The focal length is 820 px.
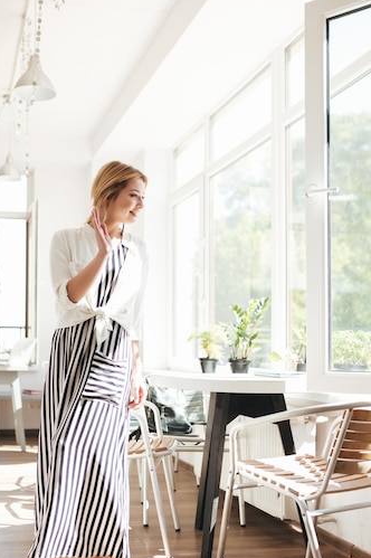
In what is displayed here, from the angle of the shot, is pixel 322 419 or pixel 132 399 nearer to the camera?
pixel 132 399

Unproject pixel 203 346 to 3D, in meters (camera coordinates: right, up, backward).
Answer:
(0.11, -0.41, -4.96)

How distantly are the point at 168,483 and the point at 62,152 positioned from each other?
16.3 feet

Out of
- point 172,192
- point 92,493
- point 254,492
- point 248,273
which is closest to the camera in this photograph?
point 92,493

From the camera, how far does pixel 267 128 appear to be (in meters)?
5.16

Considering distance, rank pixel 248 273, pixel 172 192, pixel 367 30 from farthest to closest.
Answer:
pixel 172 192
pixel 248 273
pixel 367 30

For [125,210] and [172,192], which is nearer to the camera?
[125,210]

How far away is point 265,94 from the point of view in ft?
17.5

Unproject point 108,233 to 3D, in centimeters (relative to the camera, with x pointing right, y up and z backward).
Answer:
(-27, 16, -290)

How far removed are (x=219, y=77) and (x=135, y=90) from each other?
0.83 meters

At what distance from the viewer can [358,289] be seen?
3198 mm

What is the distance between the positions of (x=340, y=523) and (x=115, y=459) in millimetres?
1238

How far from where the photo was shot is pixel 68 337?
9.21 feet

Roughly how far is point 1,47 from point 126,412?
3.93 metres

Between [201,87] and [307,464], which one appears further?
[201,87]

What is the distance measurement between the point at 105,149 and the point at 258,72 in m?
2.64

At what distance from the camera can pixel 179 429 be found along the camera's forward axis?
4419mm

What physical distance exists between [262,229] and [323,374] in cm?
218

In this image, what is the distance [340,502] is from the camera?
3.52 meters

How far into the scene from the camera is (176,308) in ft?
24.1

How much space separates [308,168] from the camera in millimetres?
3322

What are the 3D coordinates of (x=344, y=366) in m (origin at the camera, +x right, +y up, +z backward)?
(0.62, -0.34, -3.20)

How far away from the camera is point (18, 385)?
288 inches
